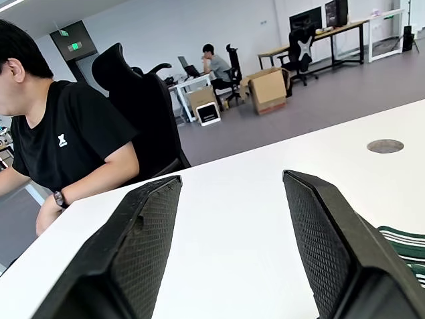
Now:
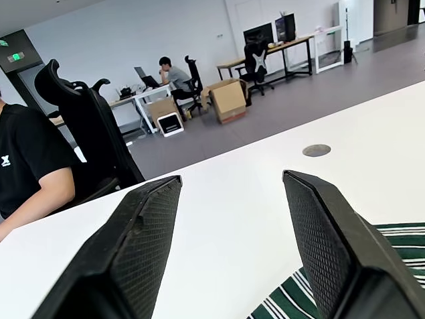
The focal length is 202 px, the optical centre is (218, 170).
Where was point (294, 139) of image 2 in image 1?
[355, 132]
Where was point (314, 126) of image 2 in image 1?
[380, 120]
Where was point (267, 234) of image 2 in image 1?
hidden
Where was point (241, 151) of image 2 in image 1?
[293, 143]
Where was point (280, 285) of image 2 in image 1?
hidden
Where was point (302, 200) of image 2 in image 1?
on the gripper
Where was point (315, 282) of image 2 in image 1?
on the gripper
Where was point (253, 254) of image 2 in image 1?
hidden
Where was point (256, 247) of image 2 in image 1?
hidden
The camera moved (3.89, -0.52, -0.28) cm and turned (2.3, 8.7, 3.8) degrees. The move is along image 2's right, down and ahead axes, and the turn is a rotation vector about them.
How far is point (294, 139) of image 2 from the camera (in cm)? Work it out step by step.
Match in image 1: (355, 132)
Lens distortion: small
Without the rotation = (355, 132) rotated by (-2.3, -8.7, -3.8) degrees = (311, 136)
Shift in x = 311 − 294 = 17 px
Pixels from centre = 311 − 218 = 93 px
Depth = (focal length × move right − pixels from centre × move ahead) ÷ shift = (202 × 3.89 − 93 × (-0.28)) ÷ 17 = (785.78 − (-26.04)) ÷ 17 = 811.82 ÷ 17 = 47.8 cm
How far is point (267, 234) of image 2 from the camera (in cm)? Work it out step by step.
Match in image 1: hidden, so can't triangulate
Estimated depth ≈ 27.1 cm
